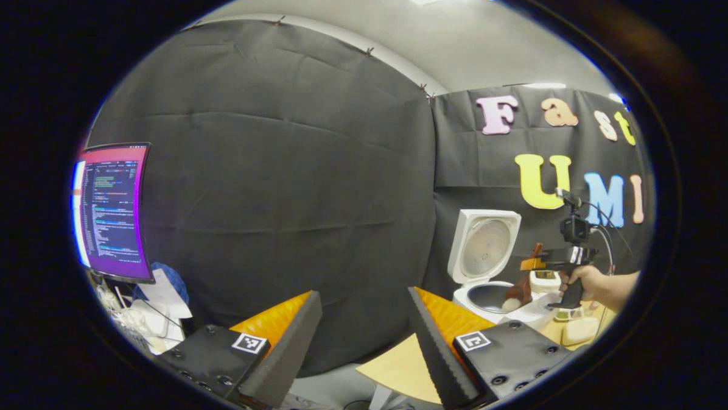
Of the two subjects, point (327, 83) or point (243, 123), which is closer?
point (243, 123)

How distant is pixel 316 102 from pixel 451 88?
3.244m

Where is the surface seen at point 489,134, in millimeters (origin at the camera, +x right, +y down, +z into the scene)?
(826, -527, 1018)

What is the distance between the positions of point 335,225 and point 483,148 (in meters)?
1.068

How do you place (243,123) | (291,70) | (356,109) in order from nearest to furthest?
(243,123)
(291,70)
(356,109)

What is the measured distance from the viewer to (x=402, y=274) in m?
1.065

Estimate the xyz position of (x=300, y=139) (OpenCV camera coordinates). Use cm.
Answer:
(-22.4, -26.3, 63.0)

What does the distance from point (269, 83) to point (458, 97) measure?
4.492 feet

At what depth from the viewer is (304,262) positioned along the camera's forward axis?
66.6 cm

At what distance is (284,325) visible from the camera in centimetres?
8.9

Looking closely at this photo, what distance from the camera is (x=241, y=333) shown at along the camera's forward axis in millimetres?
65

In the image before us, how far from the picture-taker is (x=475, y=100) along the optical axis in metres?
1.086

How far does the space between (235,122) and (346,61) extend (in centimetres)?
72.9

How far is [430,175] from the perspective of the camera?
4.149ft

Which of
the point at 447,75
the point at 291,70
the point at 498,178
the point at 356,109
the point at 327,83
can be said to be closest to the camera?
the point at 291,70

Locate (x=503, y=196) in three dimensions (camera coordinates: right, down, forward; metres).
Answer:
(0.818, -0.061, 0.930)

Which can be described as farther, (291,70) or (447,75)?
(447,75)

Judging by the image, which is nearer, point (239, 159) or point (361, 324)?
point (239, 159)

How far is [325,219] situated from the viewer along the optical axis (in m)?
0.730

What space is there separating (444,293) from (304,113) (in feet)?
4.547

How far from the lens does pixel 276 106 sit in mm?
546

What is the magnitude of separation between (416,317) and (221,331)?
124 millimetres

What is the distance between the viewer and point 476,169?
3.545ft
